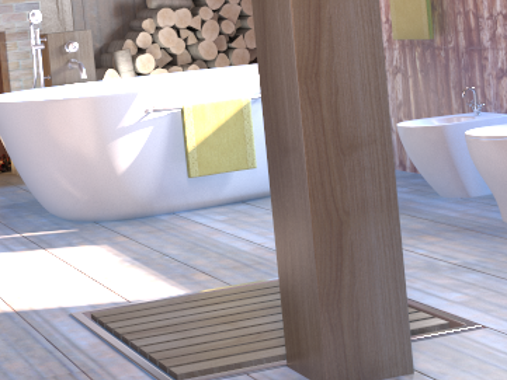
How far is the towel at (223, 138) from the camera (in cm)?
610.8
